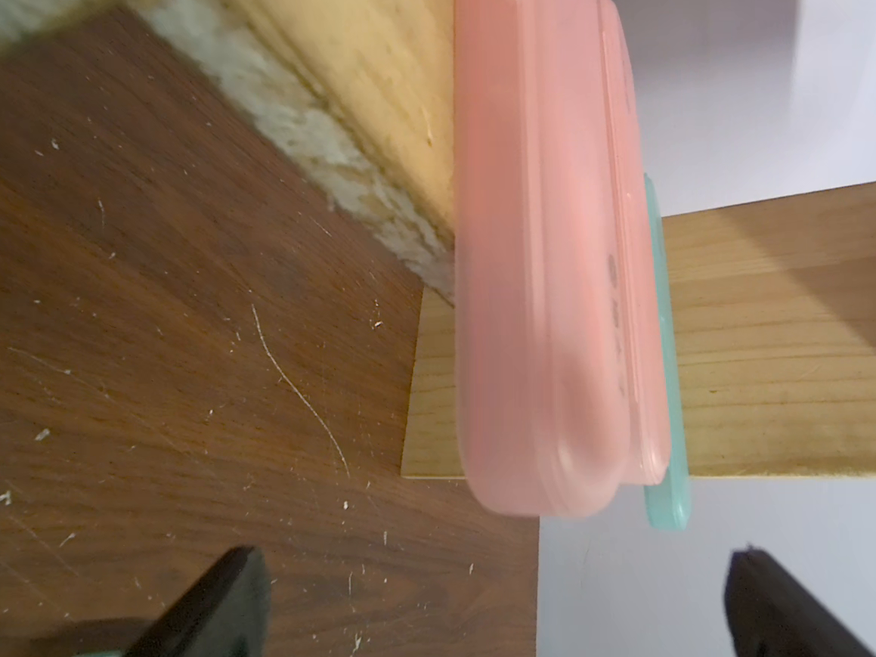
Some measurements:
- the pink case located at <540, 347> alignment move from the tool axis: Right 0.5 cm, then up 3.6 cm
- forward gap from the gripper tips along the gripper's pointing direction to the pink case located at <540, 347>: 1.3 cm
